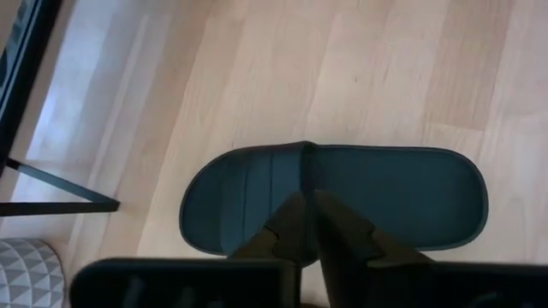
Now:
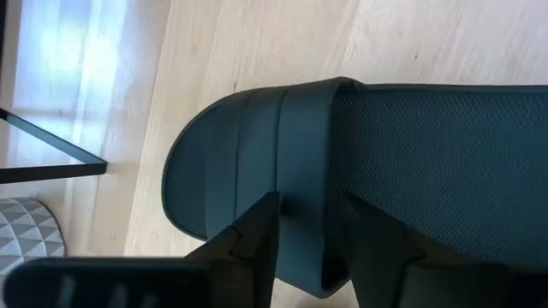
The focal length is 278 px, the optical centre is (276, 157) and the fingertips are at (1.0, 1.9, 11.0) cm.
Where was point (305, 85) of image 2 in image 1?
[283, 145]
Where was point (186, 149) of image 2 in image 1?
[202, 186]
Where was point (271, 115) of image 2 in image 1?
[267, 164]
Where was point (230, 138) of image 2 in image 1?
[241, 176]
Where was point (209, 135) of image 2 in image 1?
[224, 176]
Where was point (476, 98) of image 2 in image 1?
[382, 153]
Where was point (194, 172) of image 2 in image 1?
[208, 202]
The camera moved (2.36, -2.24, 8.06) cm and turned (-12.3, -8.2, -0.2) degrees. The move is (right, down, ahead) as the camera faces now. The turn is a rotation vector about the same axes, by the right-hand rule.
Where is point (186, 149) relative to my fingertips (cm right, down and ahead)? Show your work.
In image 1: (202, 186)
Lens distortion: small
Without the rotation = (202, 186) rotated by (12.3, 8.2, 0.2) degrees = (243, 126)
Disparity in x = 243 - 186 = 57 px
Pixels from centre = 243 - 276 = -33 px
Depth = (focal length × move right - pixels from centre × move ahead) / disparity = (278 × 2.36 - (-33) × 8.06) / 57 = (656.08 - (-265.98)) / 57 = 922.06 / 57 = 16.2 cm
Right of the camera = (x - centre x) × depth / focal length = (186 - 276) × 16.2 / 278 = -5.2 cm
Down from the camera = (y - centre y) × depth / focal length = (149 - 157) × 16.2 / 278 = -0.5 cm
Offset = (right, down, depth) - fingertips = (-5.2, -0.5, 16.2) - (1.0, 1.9, 11.0) = (-6.2, -2.4, 5.2) cm
Between the fingers? no
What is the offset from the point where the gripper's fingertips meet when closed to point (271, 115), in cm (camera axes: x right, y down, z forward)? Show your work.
In image 1: (267, 164)
Lens distortion: small
Without the rotation = (267, 164) rotated by (12.3, 8.2, 0.2) degrees = (307, 103)
Disparity in x = 307 - 271 = 36 px
Pixels from centre = 307 - 276 = 31 px
Depth = (focal length × move right - pixels from centre × move ahead) / disparity = (278 × 2.36 - 31 × 8.06) / 36 = (656.08 - 249.86) / 36 = 406.22 / 36 = 11.3 cm
Right of the camera = (x - centre x) × depth / focal length = (271 - 276) × 11.3 / 278 = -0.2 cm
Down from the camera = (y - centre y) × depth / focal length = (115 - 157) × 11.3 / 278 = -1.7 cm
Offset = (right, down, depth) - fingertips = (-0.2, -1.7, 11.3) - (1.0, 1.9, 11.0) = (-1.2, -3.6, 0.3) cm
Between the fingers? no
